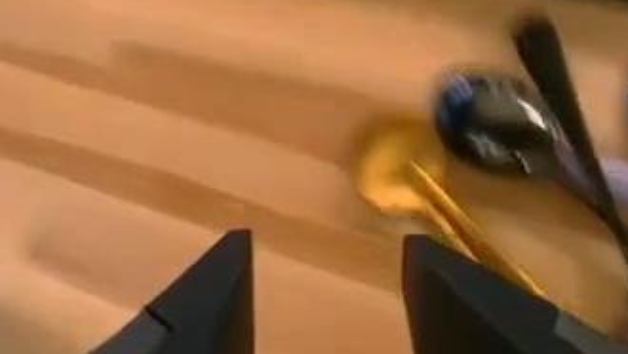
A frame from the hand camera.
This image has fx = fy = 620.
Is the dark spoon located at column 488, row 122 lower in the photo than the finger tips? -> No.
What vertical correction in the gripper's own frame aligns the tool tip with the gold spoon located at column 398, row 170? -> Go 1.6 inches down.
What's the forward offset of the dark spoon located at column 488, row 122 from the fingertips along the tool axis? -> 5.4 inches from the fingertips.
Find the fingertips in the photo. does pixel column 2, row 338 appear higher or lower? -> In the photo, pixel column 2, row 338 appears lower than the fingertips.
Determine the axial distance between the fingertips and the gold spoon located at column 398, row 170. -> About 5.4 inches, forward only.
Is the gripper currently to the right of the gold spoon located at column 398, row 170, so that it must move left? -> no
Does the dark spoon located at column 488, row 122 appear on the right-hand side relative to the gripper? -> yes
